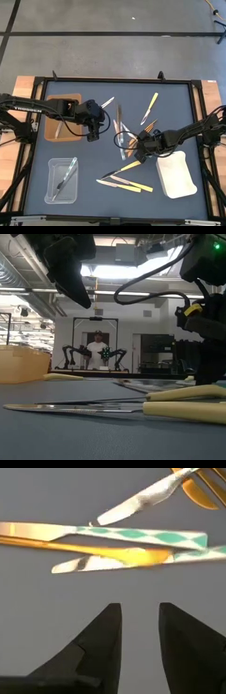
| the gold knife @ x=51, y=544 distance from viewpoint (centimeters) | 28.2 |
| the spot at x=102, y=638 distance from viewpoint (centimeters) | 7.7 |
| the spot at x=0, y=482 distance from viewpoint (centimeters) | 30.5 |
